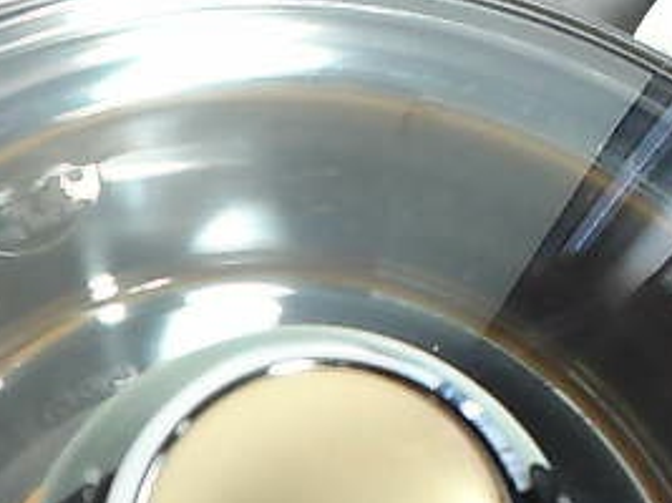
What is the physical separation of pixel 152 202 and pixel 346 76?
0.046 metres

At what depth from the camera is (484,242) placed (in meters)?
0.231

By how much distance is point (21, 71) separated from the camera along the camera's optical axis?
0.212m

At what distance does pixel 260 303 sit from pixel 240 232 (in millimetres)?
15

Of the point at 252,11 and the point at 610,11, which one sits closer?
the point at 252,11

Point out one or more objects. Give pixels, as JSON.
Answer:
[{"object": "lid", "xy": [250, 328]}]

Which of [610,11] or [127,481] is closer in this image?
[127,481]

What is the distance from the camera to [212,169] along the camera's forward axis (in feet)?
0.747

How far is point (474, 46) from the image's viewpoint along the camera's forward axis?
0.732ft

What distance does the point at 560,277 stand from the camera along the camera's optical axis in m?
0.228

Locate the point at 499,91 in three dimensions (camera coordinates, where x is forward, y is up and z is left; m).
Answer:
(0.223, 0.031, -0.032)

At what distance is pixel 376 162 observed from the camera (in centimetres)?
22.8

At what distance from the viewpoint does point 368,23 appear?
0.223m

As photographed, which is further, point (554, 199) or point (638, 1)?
point (638, 1)

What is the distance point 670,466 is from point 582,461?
0.056 feet

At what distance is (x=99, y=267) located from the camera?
23.2cm

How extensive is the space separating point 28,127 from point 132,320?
1.79 inches

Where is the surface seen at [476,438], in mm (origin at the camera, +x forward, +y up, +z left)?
(114, -19, -14)
